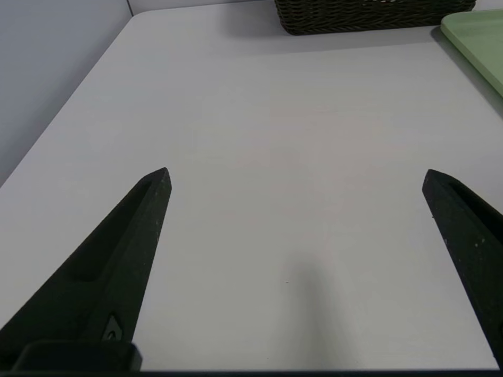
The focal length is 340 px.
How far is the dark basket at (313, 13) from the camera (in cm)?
42.2
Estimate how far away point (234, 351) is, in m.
0.174
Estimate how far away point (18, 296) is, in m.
0.208
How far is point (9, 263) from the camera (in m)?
0.226
